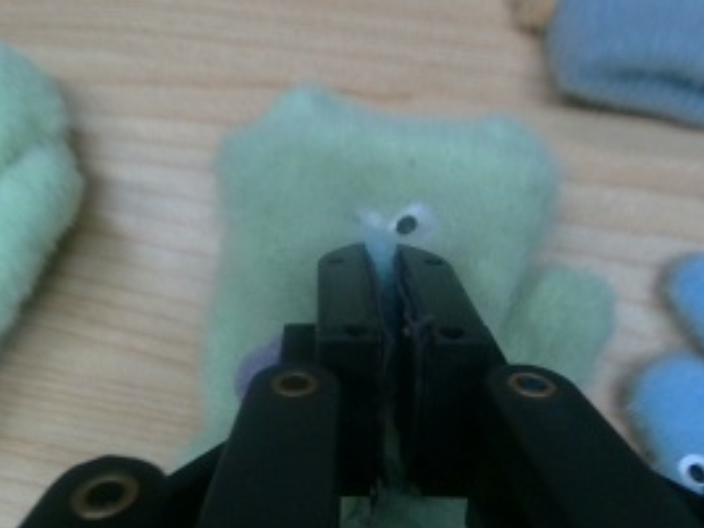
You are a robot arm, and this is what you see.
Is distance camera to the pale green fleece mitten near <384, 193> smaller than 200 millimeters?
Yes.
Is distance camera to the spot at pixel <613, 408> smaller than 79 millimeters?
No.
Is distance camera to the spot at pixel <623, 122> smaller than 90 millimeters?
No.
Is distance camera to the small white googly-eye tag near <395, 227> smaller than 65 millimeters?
No.
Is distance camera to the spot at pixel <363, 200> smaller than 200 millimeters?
Yes.
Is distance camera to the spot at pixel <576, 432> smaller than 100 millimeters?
Yes.
